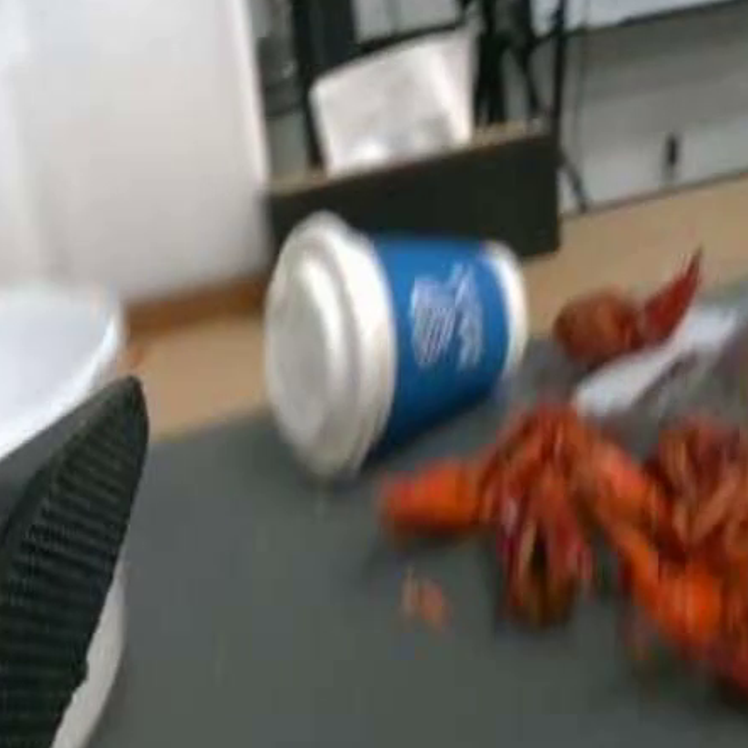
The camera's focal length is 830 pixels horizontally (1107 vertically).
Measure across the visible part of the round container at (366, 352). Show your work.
Physical size ≈ 12.1 cm
Edges: (267, 335), (505, 378)
Apparent size = √((505 - 267)² + (378 - 335)²) = 242 px
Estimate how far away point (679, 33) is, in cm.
276.4
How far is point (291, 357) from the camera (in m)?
0.38
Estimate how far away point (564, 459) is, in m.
0.31
